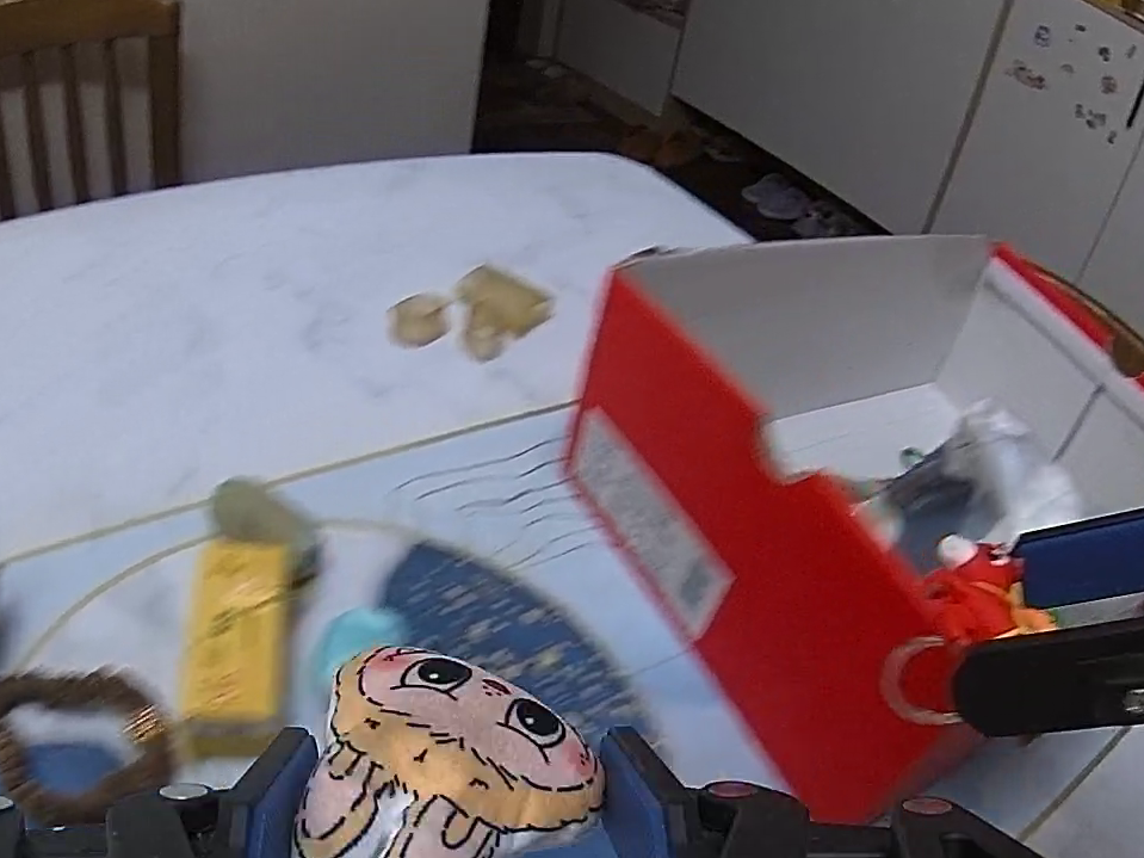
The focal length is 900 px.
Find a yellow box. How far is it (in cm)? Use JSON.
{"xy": [237, 615], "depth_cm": 29.4}
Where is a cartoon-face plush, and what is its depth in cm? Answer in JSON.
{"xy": [443, 771], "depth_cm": 12.7}
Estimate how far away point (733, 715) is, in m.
0.325
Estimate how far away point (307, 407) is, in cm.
41.9
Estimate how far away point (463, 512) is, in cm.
38.2
